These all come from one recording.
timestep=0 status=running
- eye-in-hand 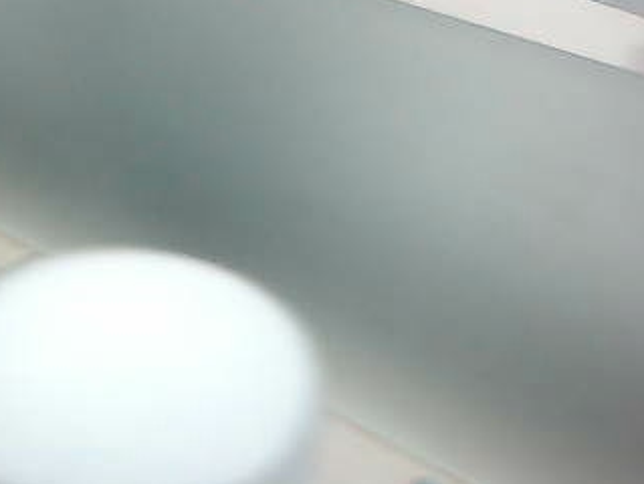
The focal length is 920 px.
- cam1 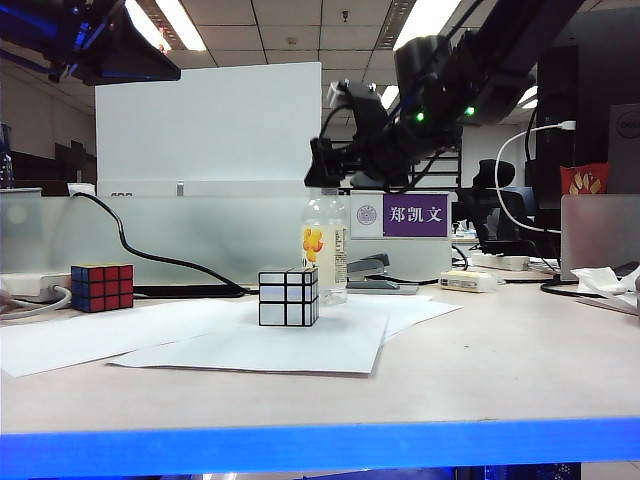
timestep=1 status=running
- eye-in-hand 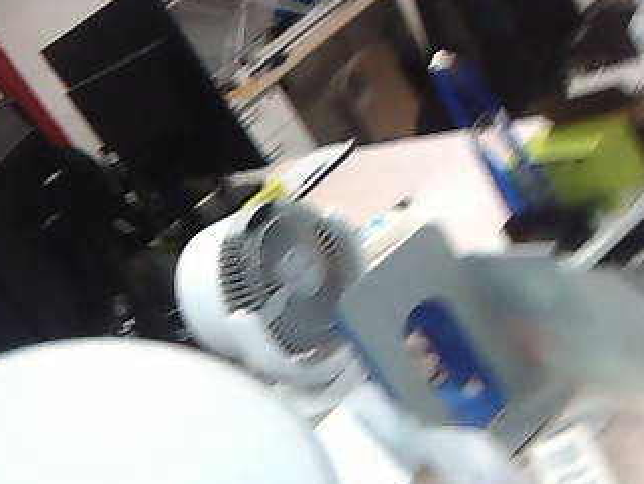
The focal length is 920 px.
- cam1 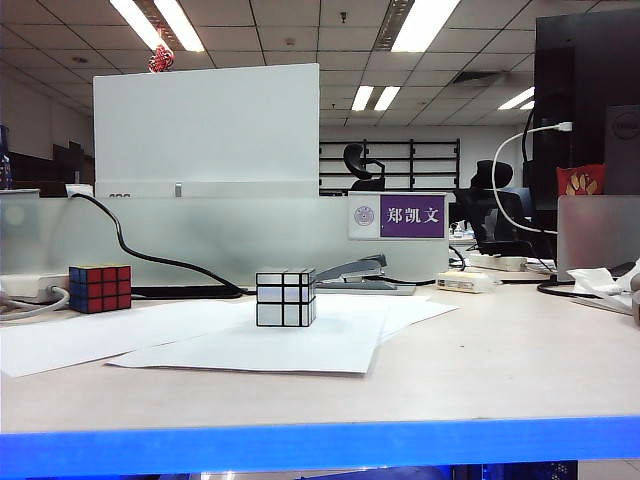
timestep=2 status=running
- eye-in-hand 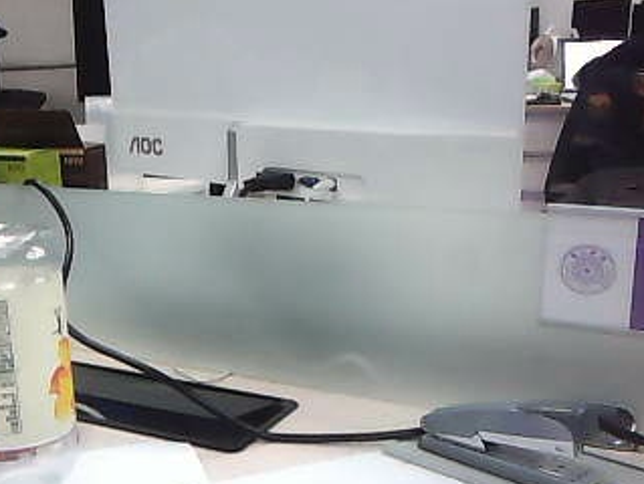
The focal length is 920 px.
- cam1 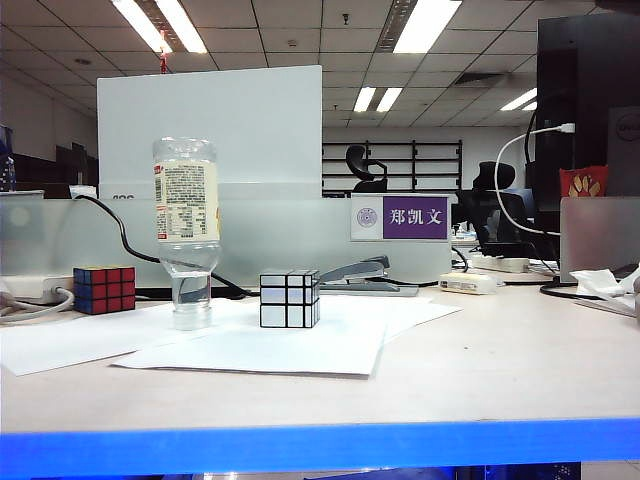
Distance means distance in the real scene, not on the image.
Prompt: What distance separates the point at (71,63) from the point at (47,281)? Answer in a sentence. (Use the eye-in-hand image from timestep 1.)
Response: Measured point to point, the point at (71,63) and the point at (47,281) are 23.1 inches apart.

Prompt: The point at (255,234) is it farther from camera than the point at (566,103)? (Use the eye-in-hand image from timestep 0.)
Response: Yes.

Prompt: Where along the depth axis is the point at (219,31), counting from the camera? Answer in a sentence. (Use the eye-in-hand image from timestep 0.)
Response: The distance between the lens and the point at (219,31) is 12.4 inches.

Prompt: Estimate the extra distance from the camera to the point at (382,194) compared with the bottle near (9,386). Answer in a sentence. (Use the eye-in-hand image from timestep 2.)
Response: From the viewpoint, the point at (382,194) is farther than the bottle near (9,386) by approximately 17.2 inches.

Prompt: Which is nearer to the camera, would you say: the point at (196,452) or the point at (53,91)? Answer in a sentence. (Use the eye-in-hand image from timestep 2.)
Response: Checking the point at (196,452) against the point at (53,91), the one with less depth is the point at (196,452).

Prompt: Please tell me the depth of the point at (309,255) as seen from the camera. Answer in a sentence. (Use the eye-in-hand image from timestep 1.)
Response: Looking through the camera, the point at (309,255) is about 45.1 inches away.

